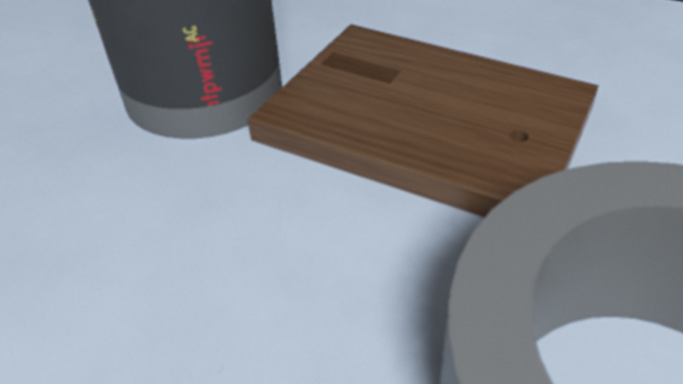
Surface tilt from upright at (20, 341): 90 degrees
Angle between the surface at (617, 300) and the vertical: 0 degrees
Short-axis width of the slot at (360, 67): 1.2 centimetres
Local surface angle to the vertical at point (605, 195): 90 degrees
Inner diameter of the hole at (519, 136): 0.7 centimetres
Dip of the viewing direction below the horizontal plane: 43 degrees
